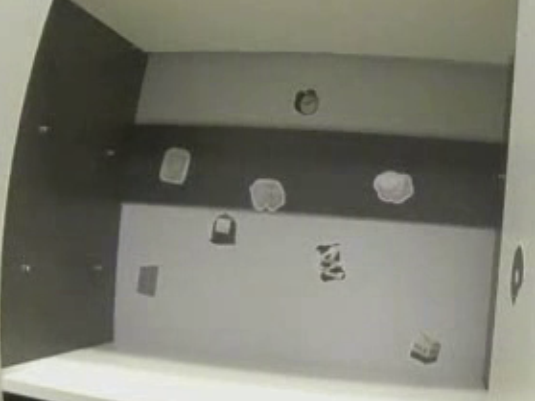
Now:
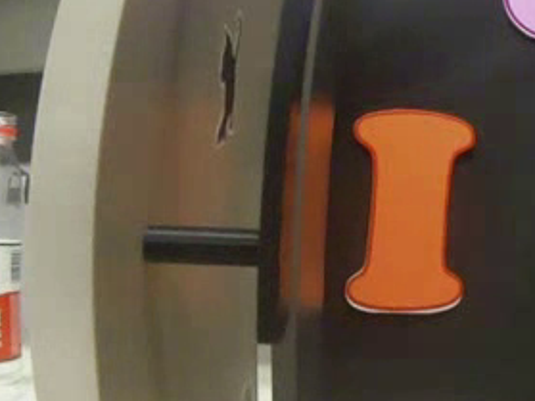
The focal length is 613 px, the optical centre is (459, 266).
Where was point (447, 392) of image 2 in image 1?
out of view
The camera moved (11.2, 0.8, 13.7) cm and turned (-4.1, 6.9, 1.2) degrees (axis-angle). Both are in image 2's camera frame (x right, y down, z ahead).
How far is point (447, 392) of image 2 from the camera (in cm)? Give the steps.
Match in image 1: out of view, so can't triangulate
Depth by eye ≈ 83.6 cm
